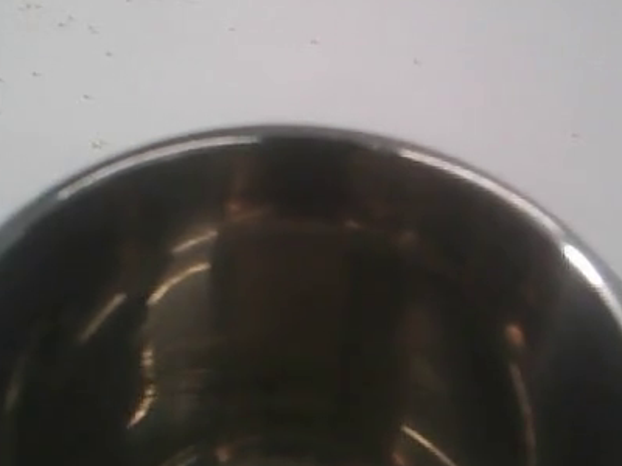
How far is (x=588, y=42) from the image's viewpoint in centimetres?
28.0

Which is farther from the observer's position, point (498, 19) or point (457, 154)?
point (498, 19)

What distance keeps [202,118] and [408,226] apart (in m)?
0.135

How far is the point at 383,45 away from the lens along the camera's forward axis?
271 mm

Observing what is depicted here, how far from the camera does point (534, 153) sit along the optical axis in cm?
22.7

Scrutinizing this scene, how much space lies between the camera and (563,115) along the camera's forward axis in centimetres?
24.3

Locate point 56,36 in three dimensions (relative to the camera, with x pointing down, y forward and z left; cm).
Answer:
(-6.8, 26.3, 8.8)

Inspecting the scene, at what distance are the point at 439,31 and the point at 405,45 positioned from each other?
1.8 cm

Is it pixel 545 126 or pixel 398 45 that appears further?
pixel 398 45

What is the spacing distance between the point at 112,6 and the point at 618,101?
0.595 feet

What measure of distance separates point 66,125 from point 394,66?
11.0cm

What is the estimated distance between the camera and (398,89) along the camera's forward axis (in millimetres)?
249

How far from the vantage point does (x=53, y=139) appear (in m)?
0.218

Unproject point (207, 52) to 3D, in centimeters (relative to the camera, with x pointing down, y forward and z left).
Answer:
(-6.2, 26.0, 3.5)

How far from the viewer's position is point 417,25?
283 mm

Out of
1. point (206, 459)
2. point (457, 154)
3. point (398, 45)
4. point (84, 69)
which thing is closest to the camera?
point (206, 459)

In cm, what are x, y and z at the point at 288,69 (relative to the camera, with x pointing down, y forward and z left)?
(-5.5, 25.5, 0.8)

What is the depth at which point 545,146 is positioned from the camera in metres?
0.230

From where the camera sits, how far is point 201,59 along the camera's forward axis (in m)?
0.256

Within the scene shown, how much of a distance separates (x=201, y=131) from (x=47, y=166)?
44 millimetres

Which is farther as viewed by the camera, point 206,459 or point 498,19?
point 498,19

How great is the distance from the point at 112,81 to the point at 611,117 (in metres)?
0.159

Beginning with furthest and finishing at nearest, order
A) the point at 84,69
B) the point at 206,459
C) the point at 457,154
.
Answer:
the point at 84,69 > the point at 457,154 > the point at 206,459
